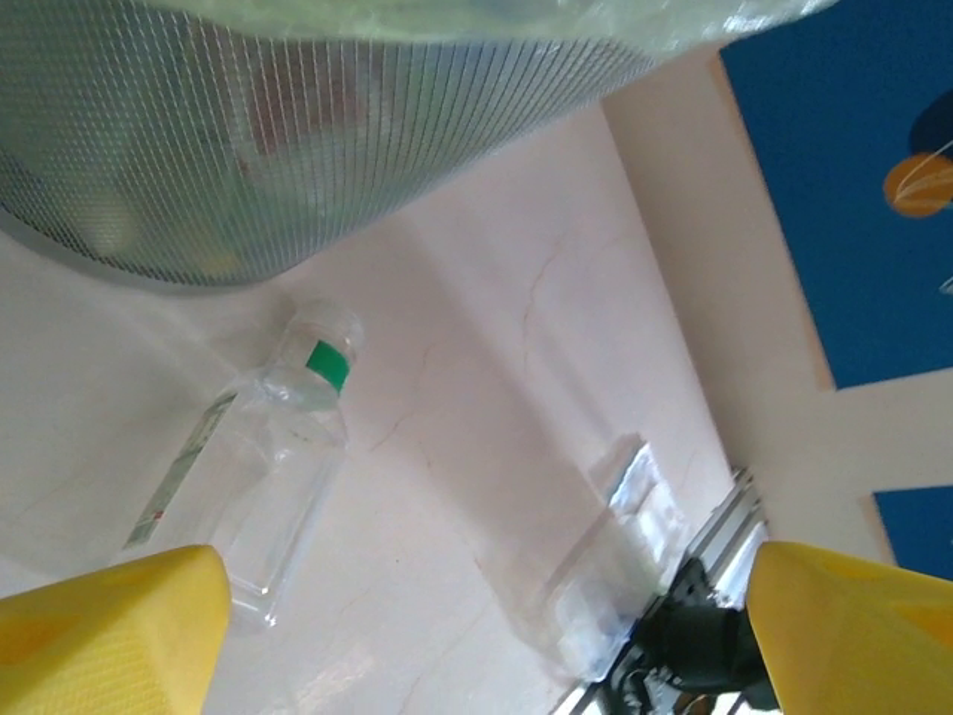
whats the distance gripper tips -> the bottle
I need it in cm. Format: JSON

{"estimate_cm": 17.0}

